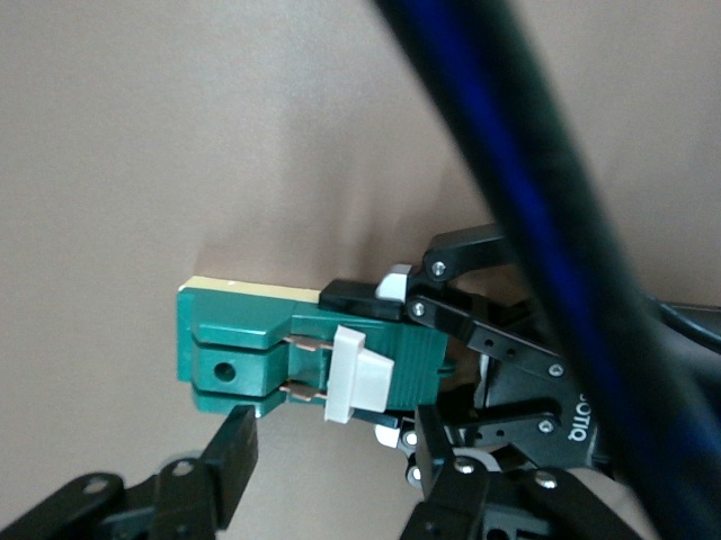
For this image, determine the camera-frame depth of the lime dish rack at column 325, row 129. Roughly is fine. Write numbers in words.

No lime dish rack visible.

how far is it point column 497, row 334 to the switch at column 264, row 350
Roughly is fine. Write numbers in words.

Nine centimetres.

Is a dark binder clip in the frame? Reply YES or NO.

NO.

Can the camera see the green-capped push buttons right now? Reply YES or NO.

NO.

